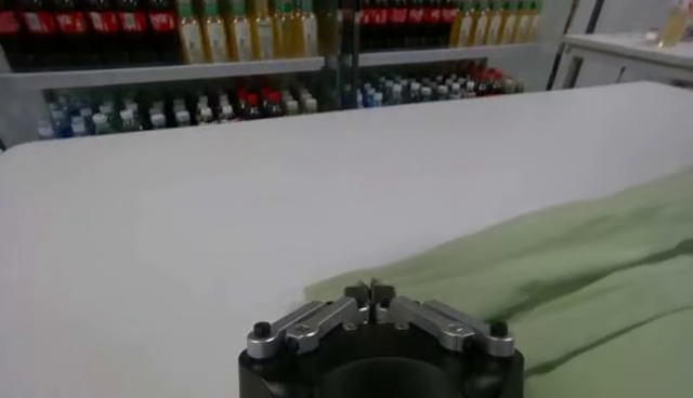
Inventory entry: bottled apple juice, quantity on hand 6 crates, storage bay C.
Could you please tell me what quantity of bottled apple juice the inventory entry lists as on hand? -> The entry lists 6 crates on hand.
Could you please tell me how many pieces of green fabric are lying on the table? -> Just one.
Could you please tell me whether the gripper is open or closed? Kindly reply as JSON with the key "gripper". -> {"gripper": "closed"}
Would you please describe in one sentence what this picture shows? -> A robot gripper is positioned over a white table with a light green cloth on it, and shelves of bottled drinks stand in the background.
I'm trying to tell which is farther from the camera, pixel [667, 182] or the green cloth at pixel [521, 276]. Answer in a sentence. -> Pixel [667, 182] is more distant.
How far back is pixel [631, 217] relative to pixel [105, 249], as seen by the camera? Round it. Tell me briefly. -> by 3 inches
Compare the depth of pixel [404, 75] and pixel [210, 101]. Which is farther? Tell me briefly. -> Pixel [404, 75].
